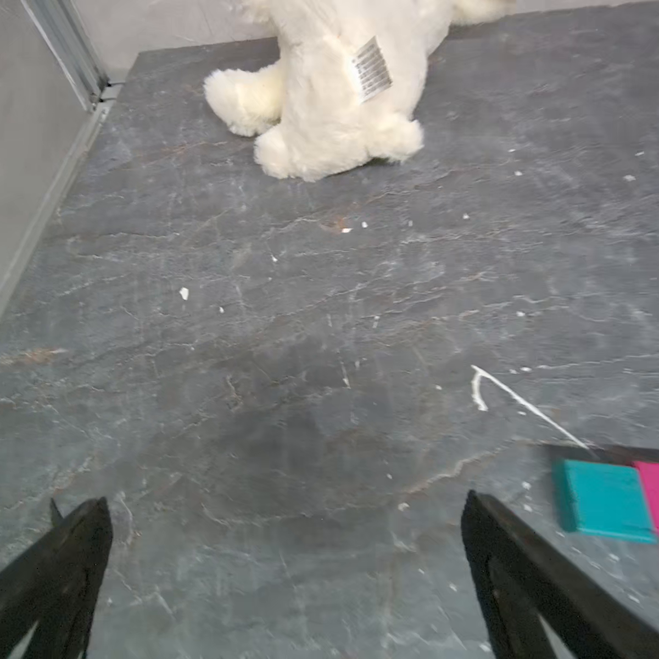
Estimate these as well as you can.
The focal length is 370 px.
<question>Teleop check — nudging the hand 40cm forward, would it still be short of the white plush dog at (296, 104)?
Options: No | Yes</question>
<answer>No</answer>
